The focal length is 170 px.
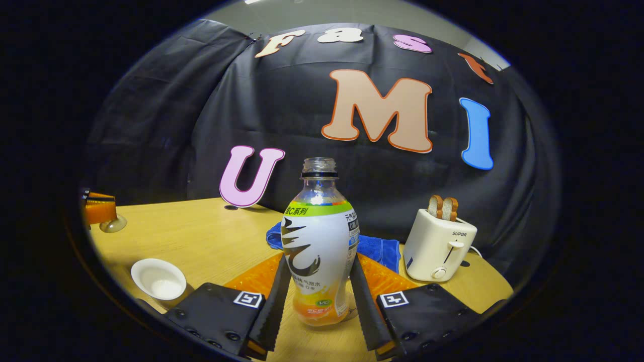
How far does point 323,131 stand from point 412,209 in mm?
441

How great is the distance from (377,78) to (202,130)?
95.0cm

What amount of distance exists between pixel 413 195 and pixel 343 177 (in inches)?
9.93

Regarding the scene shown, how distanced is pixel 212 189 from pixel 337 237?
0.872 m

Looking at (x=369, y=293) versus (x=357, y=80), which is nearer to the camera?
(x=369, y=293)

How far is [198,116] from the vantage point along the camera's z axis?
26.92 inches

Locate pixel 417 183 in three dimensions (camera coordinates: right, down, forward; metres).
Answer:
(0.309, -0.006, 0.460)

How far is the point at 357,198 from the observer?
1.796 feet

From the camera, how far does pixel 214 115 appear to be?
683 millimetres

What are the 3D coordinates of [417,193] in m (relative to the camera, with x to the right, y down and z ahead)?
(0.312, 0.032, 0.465)

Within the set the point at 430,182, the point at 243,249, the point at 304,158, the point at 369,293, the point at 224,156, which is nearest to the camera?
the point at 369,293

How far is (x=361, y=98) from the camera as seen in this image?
481mm

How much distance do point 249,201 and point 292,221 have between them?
57.5 centimetres

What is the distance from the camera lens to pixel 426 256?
0.832 feet

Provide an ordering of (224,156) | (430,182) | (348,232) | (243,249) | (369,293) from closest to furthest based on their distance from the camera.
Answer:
(369,293), (348,232), (243,249), (430,182), (224,156)

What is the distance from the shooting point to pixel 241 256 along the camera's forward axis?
29.3 centimetres

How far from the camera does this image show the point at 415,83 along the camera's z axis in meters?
0.411

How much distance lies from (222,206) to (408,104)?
33.27 inches

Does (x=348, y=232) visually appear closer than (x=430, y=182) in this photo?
Yes

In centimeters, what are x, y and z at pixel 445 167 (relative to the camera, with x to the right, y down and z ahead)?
(40.3, -6.6, 41.6)

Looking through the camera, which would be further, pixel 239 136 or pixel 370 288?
pixel 239 136

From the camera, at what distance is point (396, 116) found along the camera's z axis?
1.479 feet

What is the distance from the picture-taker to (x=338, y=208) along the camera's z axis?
0.365 ft
